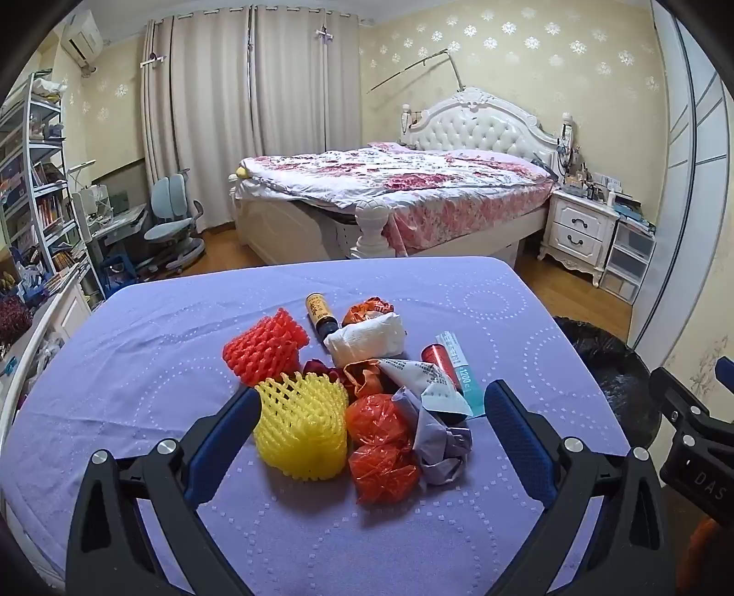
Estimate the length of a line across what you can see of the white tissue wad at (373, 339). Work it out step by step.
Physical span ≈ 6.4 cm
Endpoints: (330, 352), (403, 330)
Span in the image = √((403 − 330)² + (352 − 330)²) = 76 px
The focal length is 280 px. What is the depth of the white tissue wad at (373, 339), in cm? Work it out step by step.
Depth = focal length × physical span / span in the image = 280 × 6.4 / 76 = 23.6 cm
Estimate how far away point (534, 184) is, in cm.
143.2
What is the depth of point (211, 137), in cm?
205.1
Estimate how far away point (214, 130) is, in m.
2.033
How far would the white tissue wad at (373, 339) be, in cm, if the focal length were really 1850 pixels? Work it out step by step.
Depth = focal length × physical span / span in the image = 1850 × 6.4 / 76 = 155.8 cm
